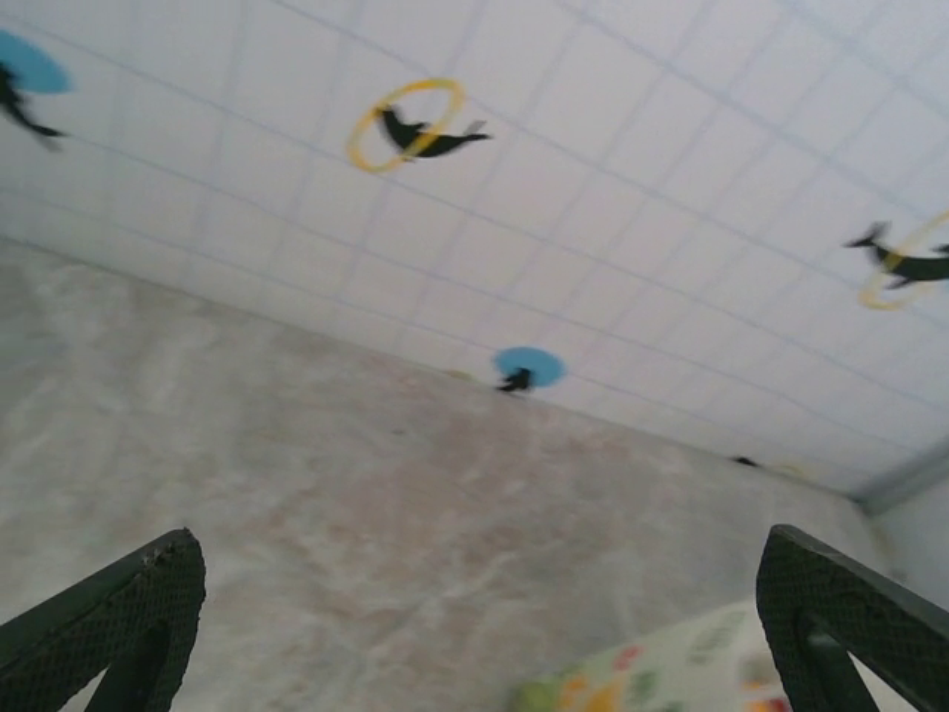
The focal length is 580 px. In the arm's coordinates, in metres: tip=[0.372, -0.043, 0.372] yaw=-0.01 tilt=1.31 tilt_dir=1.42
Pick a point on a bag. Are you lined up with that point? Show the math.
Bag: pixel (668, 684)
Where the gripper would land, going straight down: below the image
Gap right in the image ≈ 0.177 m
Gap up in the image ≈ 0.043 m
Image right, in the arm's axes = (cos(yaw), sin(yaw)) = (cos(-0.01), sin(-0.01)) = (1.000, -0.010)
Image up, in the arm's axes = (-sin(yaw), cos(yaw)) = (0.010, 1.000)
Move = gap right × image right + gap up × image up = 0.177 × (1.000, -0.010) + 0.043 × (0.010, 1.000) = (0.177, 0.041) m
Goal = tip + move = (0.372, -0.043) + (0.177, 0.041) = (0.549, -0.002) m
Distance to move = √(0.177² + 0.041²) = 0.182 m
Lined up (within 0.02 m)? 0.182 ≥ 0.02, so no
